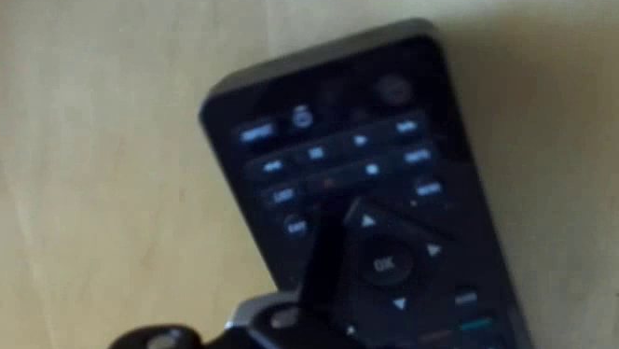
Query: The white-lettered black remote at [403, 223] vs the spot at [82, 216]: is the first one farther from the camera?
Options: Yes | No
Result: No
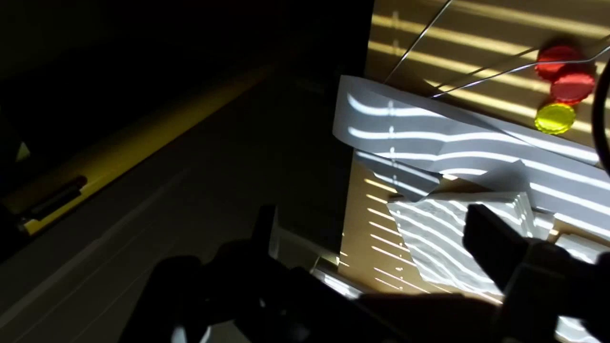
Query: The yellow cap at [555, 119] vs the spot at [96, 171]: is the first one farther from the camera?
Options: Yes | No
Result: No
